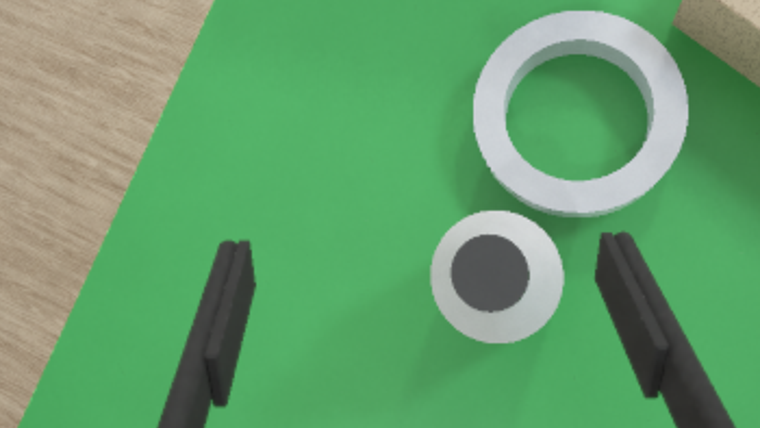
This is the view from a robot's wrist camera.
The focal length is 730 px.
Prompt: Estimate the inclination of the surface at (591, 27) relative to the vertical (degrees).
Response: 89

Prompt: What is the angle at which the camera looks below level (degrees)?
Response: 76

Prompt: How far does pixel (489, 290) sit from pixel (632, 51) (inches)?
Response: 6.7

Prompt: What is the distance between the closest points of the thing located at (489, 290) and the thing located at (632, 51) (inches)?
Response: 0.5

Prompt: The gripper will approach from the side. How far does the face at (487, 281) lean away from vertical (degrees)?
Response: 90

